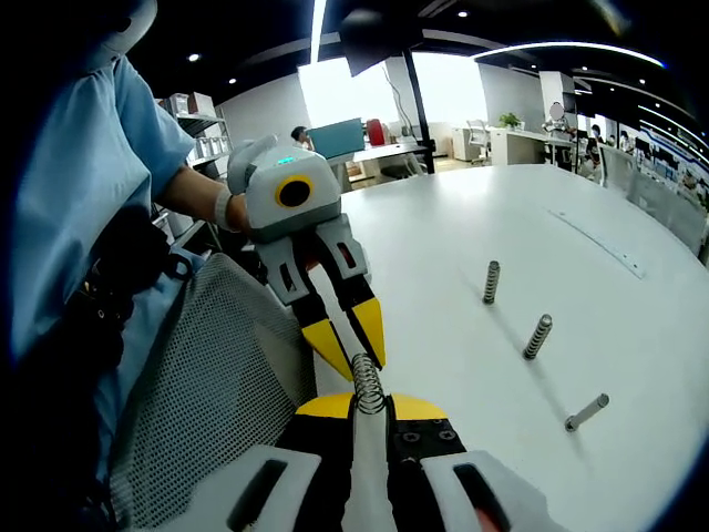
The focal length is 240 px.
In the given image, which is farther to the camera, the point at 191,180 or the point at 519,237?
the point at 519,237

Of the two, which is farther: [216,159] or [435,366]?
[216,159]

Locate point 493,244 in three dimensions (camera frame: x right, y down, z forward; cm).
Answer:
(22.7, -6.6, 36.5)

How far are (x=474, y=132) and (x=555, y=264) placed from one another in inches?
167.16

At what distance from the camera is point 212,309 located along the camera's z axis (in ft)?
0.693

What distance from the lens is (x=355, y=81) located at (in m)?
3.010

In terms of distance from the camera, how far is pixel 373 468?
0.153m

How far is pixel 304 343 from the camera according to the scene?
12.18 inches

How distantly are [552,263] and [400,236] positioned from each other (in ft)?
0.944

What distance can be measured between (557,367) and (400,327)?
0.193m

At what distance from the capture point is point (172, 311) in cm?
16.7

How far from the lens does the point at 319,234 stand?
0.190 meters

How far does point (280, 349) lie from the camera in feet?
0.889

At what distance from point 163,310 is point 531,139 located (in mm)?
4083

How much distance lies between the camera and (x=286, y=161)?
14.0 cm

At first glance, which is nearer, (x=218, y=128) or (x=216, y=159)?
(x=216, y=159)

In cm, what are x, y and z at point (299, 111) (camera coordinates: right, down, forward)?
(-118.1, -312.8, 336.4)
